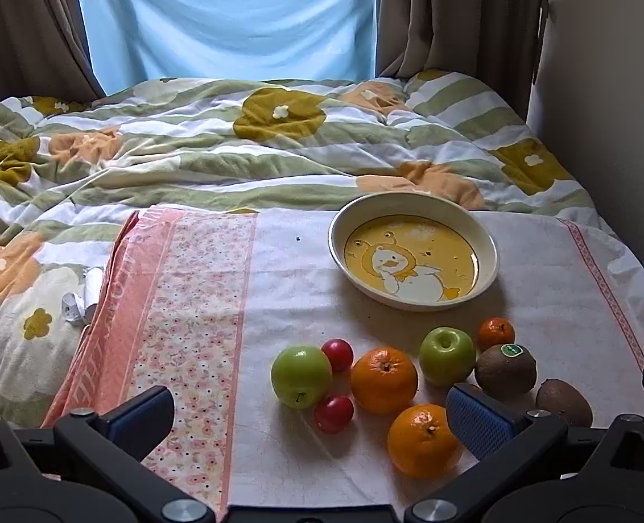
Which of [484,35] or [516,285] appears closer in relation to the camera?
[516,285]

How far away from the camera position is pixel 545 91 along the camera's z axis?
132.3 cm

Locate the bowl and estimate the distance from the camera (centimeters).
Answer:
(487,254), 47.7 centimeters

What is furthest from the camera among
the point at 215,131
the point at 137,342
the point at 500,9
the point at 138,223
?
the point at 500,9

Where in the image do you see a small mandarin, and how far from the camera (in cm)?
(496, 333), 38.7 cm

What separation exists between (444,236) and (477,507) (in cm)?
48.6

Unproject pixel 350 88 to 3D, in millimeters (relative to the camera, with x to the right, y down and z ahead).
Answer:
(100, -590, 1363)

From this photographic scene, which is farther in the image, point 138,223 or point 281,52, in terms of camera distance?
point 281,52

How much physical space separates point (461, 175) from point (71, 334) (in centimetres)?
88.0

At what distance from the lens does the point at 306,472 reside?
1.032 ft

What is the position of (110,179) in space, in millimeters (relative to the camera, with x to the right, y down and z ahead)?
(-524, -211, 951)

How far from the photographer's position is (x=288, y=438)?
338 millimetres

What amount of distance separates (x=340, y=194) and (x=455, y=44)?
0.815 m

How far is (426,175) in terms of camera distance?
38.06 inches

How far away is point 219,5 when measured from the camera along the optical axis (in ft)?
4.533

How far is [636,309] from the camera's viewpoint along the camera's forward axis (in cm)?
43.0

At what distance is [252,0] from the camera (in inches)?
54.47

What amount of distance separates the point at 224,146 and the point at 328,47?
77.0 centimetres

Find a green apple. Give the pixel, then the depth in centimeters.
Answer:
[301,376], 33.9 centimeters

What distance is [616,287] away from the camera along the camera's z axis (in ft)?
1.541

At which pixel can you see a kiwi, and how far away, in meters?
(506, 369), 0.344 meters
